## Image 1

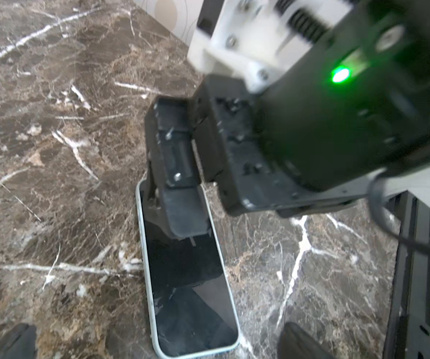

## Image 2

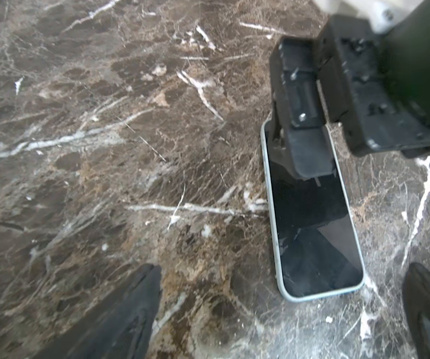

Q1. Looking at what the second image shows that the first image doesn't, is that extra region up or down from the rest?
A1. Down.

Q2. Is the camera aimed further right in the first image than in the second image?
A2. Yes.

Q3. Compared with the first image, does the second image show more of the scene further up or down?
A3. Down.

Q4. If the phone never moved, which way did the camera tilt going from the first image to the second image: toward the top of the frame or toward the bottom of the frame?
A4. Toward the bottom of the frame.

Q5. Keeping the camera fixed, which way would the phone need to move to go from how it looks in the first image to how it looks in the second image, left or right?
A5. Right.

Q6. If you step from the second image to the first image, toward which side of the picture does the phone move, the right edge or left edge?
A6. Left edge.

